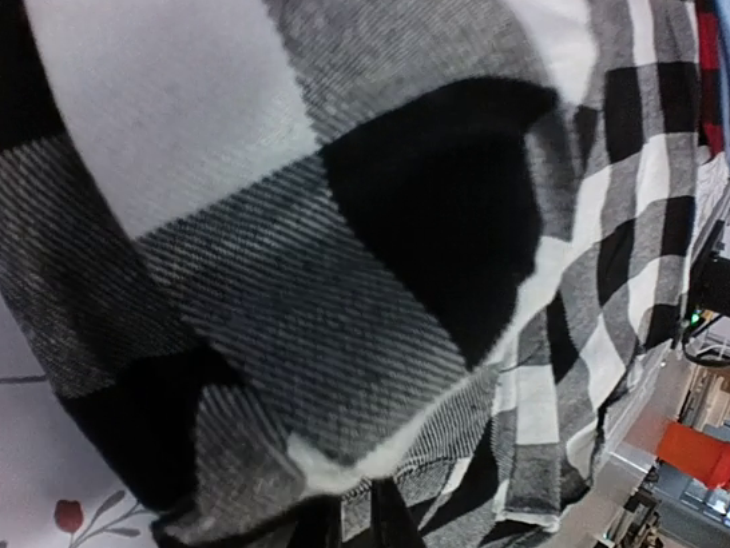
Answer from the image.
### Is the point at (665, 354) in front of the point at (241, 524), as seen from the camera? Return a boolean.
False

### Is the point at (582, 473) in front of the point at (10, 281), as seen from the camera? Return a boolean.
False

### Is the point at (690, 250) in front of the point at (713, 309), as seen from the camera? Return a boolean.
True

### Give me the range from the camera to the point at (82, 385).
Approx. 5.6cm.

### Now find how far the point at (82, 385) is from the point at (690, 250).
Approx. 32.7cm.

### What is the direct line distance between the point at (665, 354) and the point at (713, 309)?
Approx. 8.4cm.

